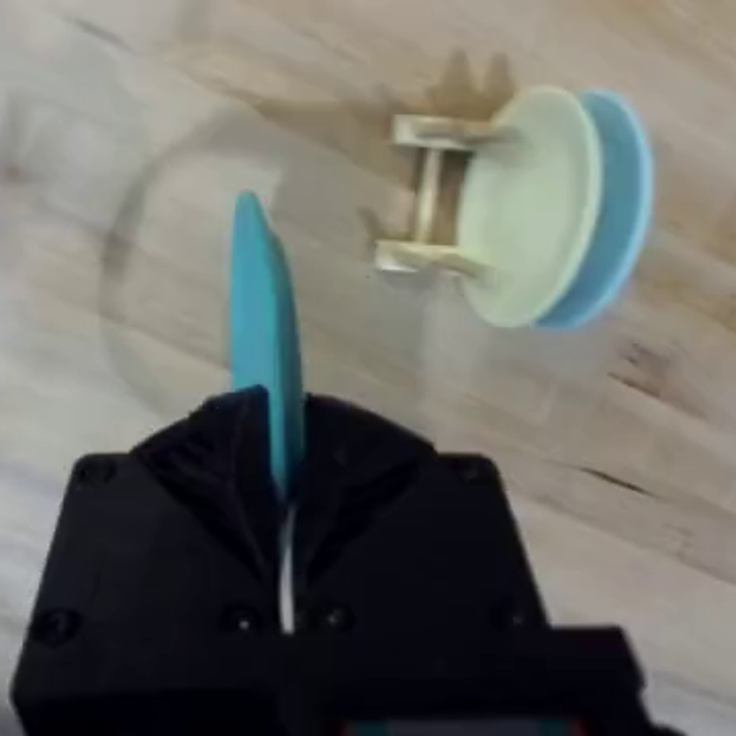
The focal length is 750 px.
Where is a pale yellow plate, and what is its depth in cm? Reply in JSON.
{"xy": [534, 185], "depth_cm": 35.1}
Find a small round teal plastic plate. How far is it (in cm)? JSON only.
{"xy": [610, 258], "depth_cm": 32.6}
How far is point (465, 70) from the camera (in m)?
0.405
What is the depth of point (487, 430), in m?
0.459
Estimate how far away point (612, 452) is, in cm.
47.1
